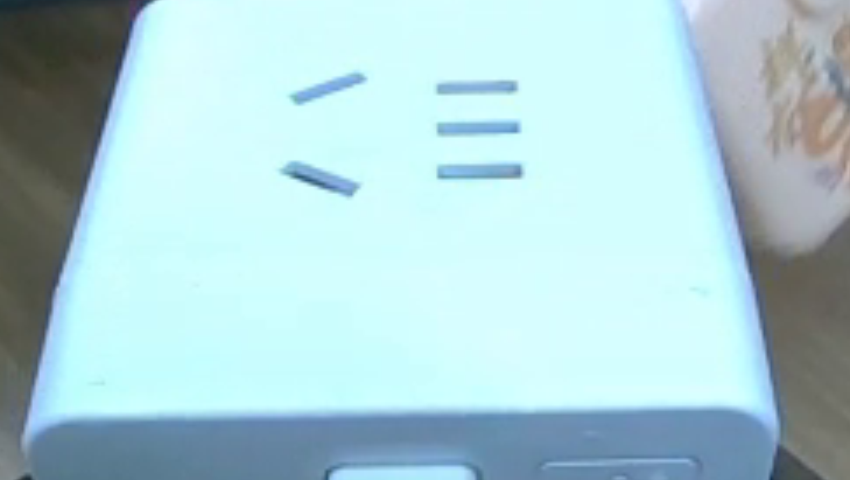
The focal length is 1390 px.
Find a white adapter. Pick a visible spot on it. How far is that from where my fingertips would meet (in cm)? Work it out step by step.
Where the fingertips would meet: at (423, 461), depth ~ 14.9 cm
White adapter: at (400, 439), depth ~ 10.7 cm
Forward = object depth - fingertip depth = 10.7 - 14.9 = -4.2 cm
Right of the fingertips ~ 0.0 cm
Down from the fingertips ~ -0.7 cm
Distance = sqrt(forward**2 + right**2 + down**2) = sqrt((-4.2)**2 + 0.0**2 + (-0.7)**2) = 4.3 cm
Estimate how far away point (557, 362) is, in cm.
10.8
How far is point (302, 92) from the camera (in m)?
0.130
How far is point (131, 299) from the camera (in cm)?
11.2
